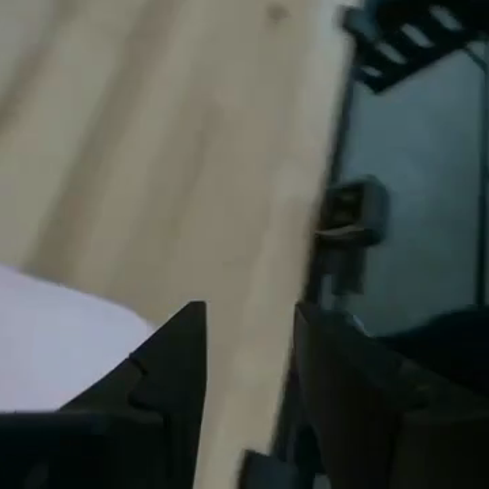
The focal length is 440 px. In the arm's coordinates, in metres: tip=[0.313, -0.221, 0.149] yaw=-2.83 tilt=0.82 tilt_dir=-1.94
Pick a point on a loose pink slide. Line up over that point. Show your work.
Loose pink slide: pixel (49, 319)
Where the gripper would land: (90, 342)
Error right in the image ≈ -0.019 m
Error up in the image ≈ 0.009 m
Image right, in the arm's axes = (cos(yaw), sin(yaw)) = (cos(-2.83), sin(-2.83)) = (-0.952, -0.307)
Image up, in the arm's axes = (-sin(yaw), cos(yaw)) = (0.307, -0.952)
Move = error right × image right + error up × image up = -0.019 × (-0.952, -0.307) + 0.009 × (0.307, -0.952) = (0.021, -0.003) m
New position = tip + move = (0.313, -0.221) + (0.021, -0.003) = (0.334, -0.224) m
Distance to move = √(0.021² + (-0.003)²) = 0.021 m
Lined up already (within 0.02 m)? 0.021 ≥ 0.02, so no
